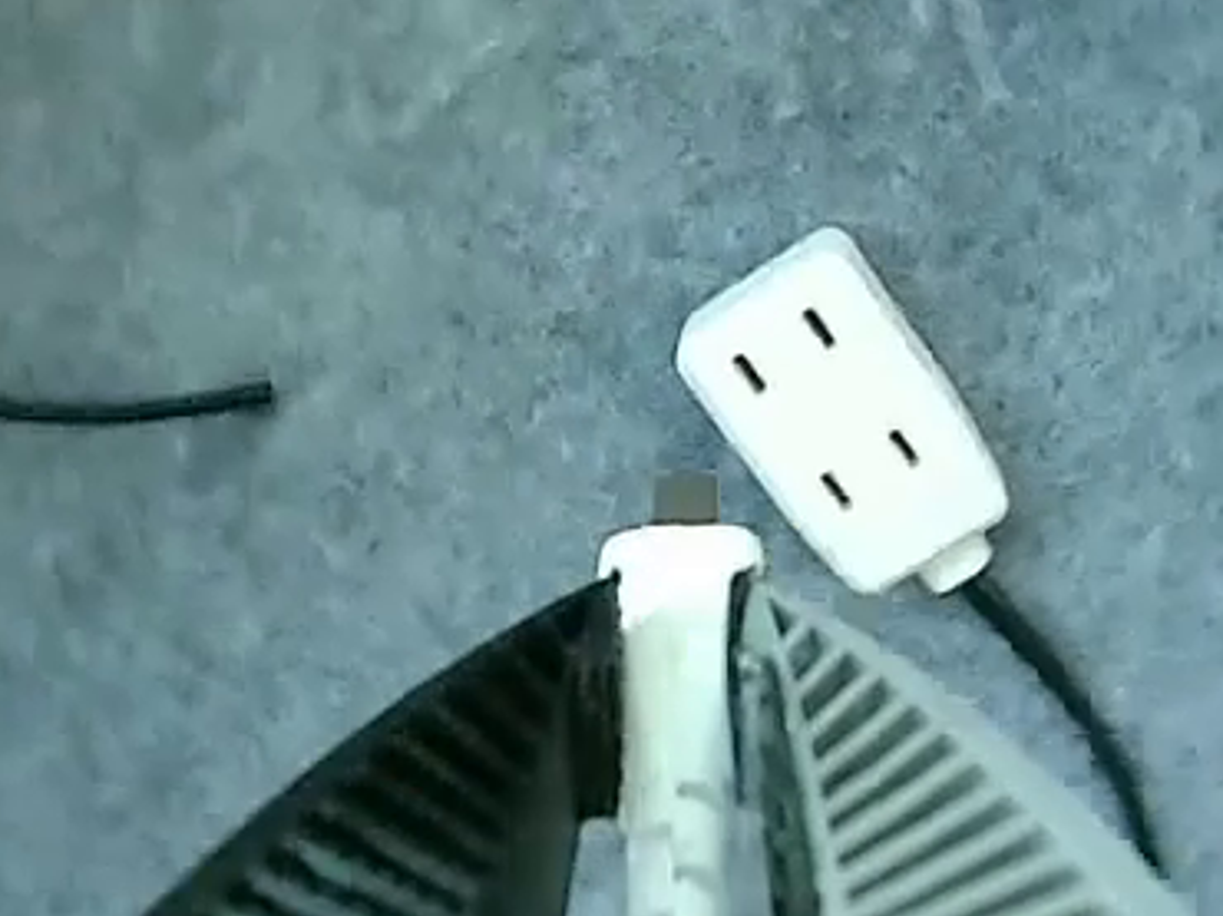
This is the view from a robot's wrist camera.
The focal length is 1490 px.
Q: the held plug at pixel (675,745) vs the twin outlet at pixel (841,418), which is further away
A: The twin outlet
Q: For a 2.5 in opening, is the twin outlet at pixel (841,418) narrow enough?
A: Yes
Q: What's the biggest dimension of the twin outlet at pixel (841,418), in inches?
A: 2.3 in
